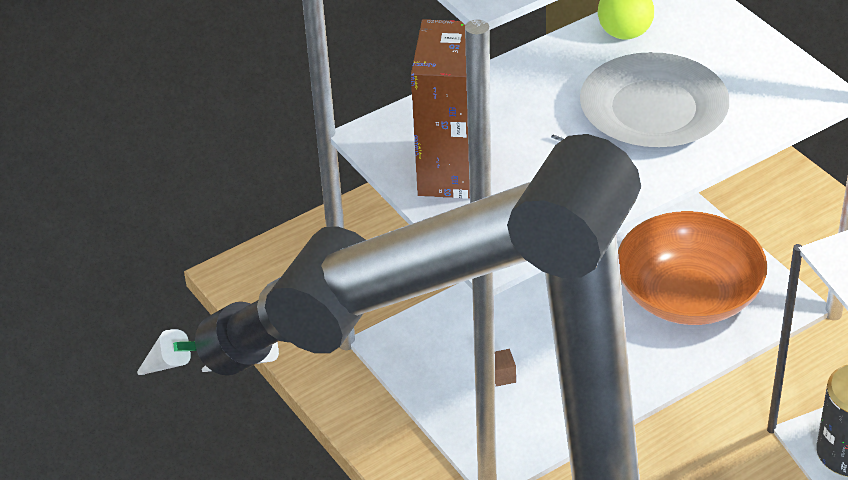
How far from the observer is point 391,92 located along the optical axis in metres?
3.789

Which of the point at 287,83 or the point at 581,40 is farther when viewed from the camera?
the point at 287,83

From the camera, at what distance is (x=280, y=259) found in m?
2.235

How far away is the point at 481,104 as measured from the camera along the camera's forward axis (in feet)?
5.067

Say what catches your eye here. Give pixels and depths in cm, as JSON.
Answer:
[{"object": "block", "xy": [504, 368], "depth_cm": 204.1}, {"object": "box", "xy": [441, 110], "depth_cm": 174.1}]

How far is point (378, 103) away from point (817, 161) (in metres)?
0.905

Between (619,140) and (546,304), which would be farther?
(546,304)

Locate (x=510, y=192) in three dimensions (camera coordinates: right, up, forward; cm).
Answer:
(6.7, 3.7, 139.3)

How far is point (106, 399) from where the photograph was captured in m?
3.201

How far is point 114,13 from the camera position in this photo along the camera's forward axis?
4027 millimetres

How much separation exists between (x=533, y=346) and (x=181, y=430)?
3.922ft

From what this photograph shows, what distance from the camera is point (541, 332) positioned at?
2118 millimetres

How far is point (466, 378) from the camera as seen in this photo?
2070 mm

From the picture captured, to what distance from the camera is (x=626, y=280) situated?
2132 mm

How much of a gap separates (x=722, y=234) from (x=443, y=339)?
14.35 inches

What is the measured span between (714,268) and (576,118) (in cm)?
37.0

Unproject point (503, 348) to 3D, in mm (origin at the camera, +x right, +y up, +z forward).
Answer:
(93, -126, 2102)

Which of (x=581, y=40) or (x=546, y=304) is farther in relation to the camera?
(x=546, y=304)
